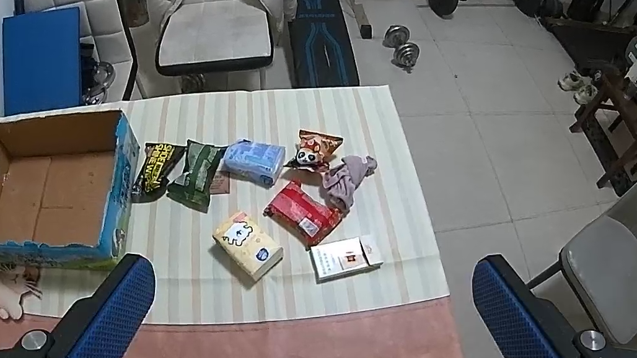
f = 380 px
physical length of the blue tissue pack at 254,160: 0.109 m
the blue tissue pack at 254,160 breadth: 0.073 m
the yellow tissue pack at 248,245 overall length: 0.103 m
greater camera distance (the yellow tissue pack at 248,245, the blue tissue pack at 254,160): the blue tissue pack
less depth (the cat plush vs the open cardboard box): the cat plush
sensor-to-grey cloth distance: 0.650 m
